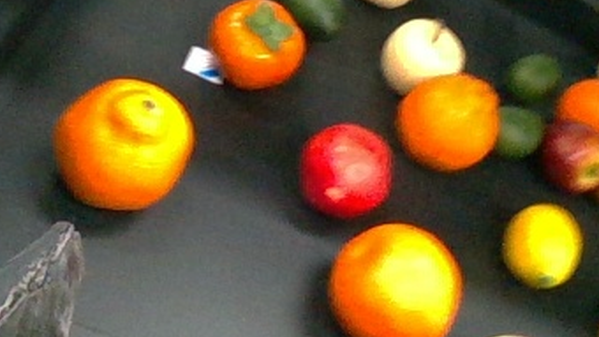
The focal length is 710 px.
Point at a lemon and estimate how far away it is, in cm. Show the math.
Location: (541, 246)
Edge pixels: (542, 203), (542, 288)
Size in the image = 288 - 203 = 85 px
Actual size ~ 8.1 cm
Depth = focal length * actual size / size in the image = 710 * 8.1 / 85 = 67.7 cm
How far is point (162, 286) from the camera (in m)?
0.504
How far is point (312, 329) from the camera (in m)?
0.538
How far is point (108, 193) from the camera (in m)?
0.480
